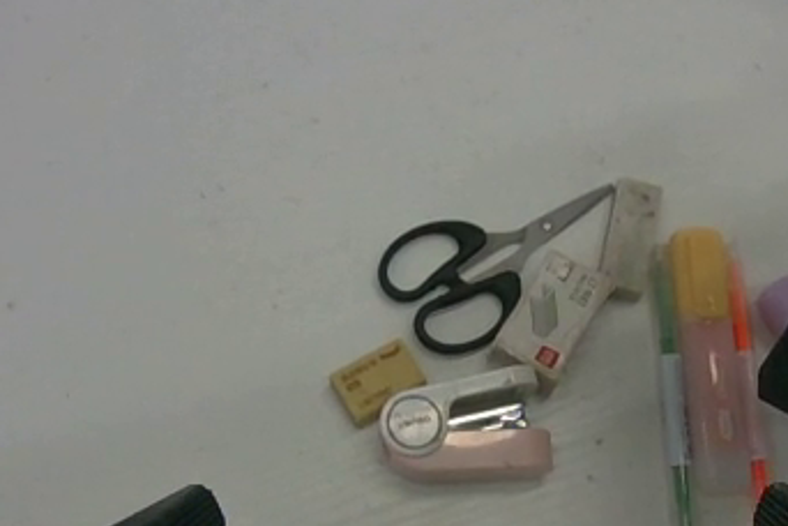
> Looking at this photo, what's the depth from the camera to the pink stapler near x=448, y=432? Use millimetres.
339 millimetres
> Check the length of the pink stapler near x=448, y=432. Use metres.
0.055 metres
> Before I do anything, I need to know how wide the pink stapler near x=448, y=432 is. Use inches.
1.5 inches
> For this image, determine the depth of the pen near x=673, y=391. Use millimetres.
378 millimetres
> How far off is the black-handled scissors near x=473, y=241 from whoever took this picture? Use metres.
0.386 metres
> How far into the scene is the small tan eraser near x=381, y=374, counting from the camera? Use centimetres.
35.3 centimetres
